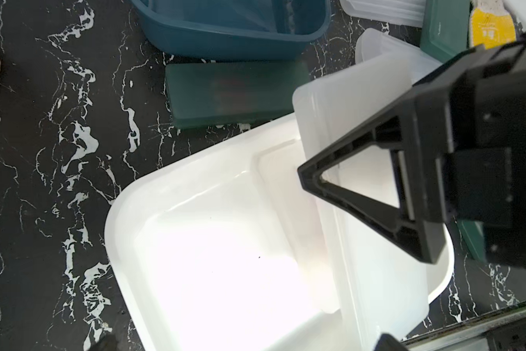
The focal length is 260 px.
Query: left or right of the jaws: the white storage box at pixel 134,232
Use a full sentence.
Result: To center on the white storage box at pixel 134,232, the arm must translate left.
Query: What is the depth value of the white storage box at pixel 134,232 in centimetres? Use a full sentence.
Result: The white storage box at pixel 134,232 sits 28.4 centimetres from the camera.
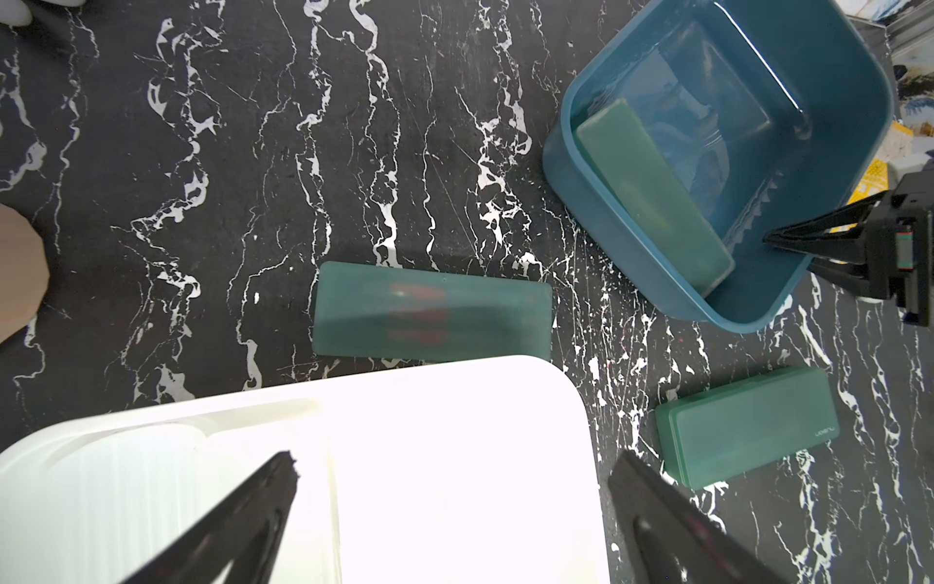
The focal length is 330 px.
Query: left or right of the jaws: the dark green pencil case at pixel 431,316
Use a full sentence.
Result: To center on the dark green pencil case at pixel 431,316, the arm must translate left.
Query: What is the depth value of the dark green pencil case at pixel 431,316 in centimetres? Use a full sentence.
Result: The dark green pencil case at pixel 431,316 sits 26.8 centimetres from the camera.
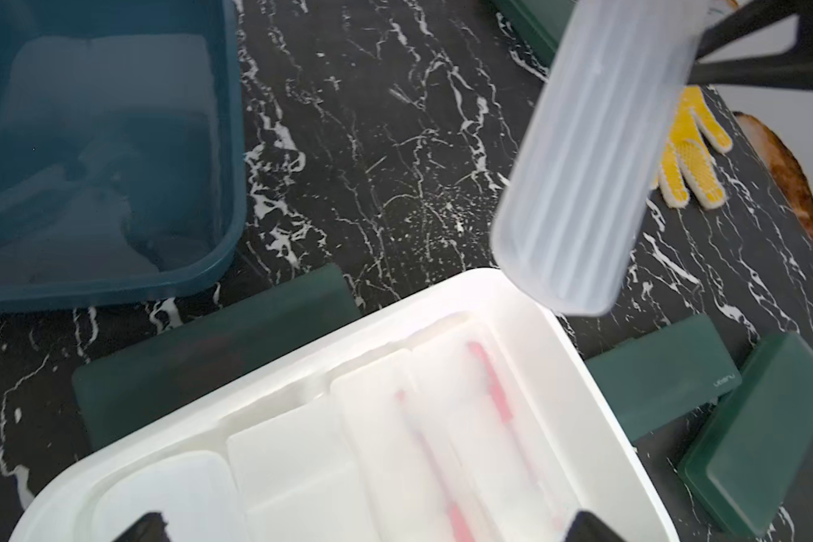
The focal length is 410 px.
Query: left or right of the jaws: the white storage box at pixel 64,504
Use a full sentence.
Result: To center on the white storage box at pixel 64,504, the arm must translate left.
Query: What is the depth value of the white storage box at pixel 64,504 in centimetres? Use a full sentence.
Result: The white storage box at pixel 64,504 sits 20.8 centimetres from the camera.
